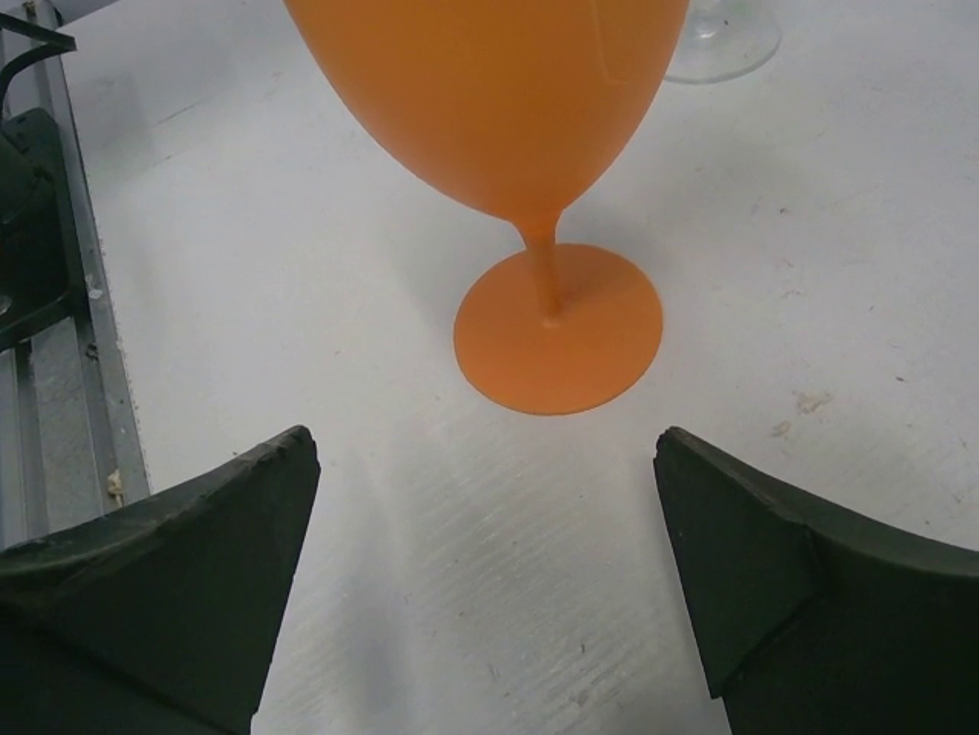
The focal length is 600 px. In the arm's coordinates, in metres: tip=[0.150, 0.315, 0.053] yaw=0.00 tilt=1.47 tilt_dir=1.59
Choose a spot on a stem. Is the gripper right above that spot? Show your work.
Stem: at (539, 238)
Going straight down, the gripper lands at: (517, 503)
Error right in the picture ≈ 0.018 m
Error up in the picture ≈ 0.055 m
Picture right, in the arm's axes = (cos(yaw), sin(yaw)) = (cos(0.00), sin(0.00)) = (1.000, 0.000)
Picture up, in the arm's axes = (-sin(yaw), cos(yaw)) = (0.000, 1.000)
Move = error right × picture right + error up × picture up = 0.018 × (1.000, 0.000) + 0.055 × (0.000, 1.000) = (0.018, 0.055) m
New position = tip + move = (0.150, 0.315) + (0.018, 0.055) = (0.168, 0.370) m
Length of the move = √(0.018² + 0.055²) = 0.058 m
Lined up (within 0.02 m)? 0.058 ≥ 0.02, so no
